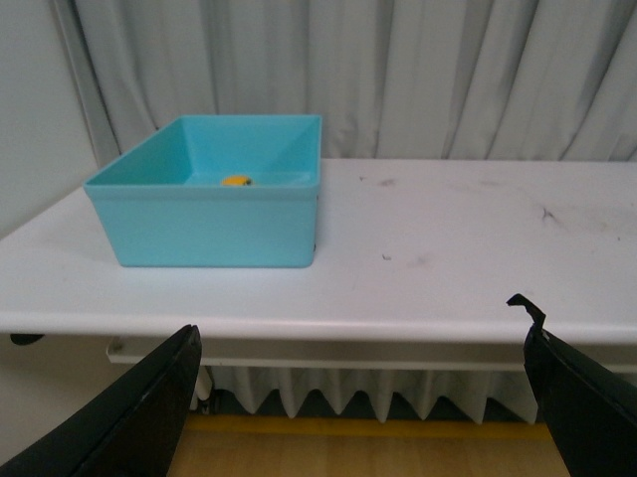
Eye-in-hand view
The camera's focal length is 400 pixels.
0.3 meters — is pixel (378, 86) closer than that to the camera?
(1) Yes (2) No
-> (2)
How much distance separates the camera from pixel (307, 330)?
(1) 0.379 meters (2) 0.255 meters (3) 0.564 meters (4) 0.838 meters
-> (1)
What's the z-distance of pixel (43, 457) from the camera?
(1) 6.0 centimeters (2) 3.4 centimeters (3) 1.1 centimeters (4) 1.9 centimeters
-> (1)
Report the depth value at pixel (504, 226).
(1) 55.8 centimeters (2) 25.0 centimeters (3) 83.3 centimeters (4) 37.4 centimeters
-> (1)
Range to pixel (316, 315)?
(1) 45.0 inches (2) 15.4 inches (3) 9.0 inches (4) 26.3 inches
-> (2)
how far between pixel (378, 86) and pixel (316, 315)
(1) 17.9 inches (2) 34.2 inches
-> (1)
